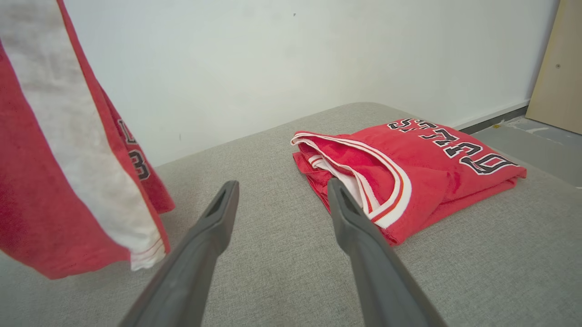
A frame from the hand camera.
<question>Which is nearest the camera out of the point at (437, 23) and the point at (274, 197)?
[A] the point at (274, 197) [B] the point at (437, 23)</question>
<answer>A</answer>
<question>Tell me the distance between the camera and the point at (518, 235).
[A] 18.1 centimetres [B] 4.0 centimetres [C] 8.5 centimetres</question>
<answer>A</answer>
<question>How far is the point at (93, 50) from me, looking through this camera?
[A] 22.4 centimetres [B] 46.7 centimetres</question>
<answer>B</answer>
